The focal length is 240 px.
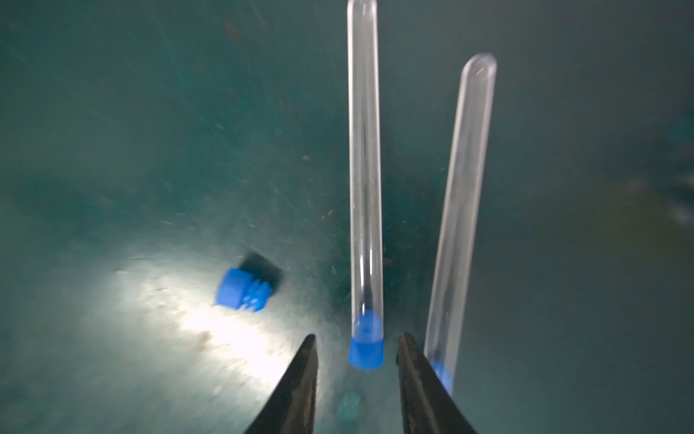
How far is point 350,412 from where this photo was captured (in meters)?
0.126

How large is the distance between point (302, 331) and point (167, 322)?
68mm

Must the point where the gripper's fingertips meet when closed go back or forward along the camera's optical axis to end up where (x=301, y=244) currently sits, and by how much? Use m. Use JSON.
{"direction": "forward", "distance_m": 0.029}

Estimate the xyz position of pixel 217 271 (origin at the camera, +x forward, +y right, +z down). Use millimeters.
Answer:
(124, -70, 28)

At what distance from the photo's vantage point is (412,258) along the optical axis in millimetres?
126

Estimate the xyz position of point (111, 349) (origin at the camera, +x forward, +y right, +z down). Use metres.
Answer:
(0.123, -0.123, 0.065)

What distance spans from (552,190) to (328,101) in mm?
124

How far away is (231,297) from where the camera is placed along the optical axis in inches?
4.33

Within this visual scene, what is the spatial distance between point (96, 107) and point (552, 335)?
10.15 inches

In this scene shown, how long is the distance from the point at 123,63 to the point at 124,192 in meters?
0.060

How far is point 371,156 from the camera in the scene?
0.124 metres

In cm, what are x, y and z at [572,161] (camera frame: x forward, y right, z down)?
(12.7, 11.3, -2.4)

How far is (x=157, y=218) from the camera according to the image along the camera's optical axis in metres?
0.122

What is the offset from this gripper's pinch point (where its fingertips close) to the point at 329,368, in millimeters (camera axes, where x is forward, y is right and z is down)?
(31, -14, 25)

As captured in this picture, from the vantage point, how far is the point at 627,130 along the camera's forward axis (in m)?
0.128

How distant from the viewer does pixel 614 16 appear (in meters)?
0.127

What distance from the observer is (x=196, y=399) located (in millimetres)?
124

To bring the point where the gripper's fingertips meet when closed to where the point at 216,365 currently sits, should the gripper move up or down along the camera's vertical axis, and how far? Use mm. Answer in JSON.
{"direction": "down", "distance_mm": 23}

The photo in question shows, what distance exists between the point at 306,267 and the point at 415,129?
0.086 metres

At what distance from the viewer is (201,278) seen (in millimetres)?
123

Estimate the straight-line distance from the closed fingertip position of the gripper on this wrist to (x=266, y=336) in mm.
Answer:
56

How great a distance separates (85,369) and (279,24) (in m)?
0.189
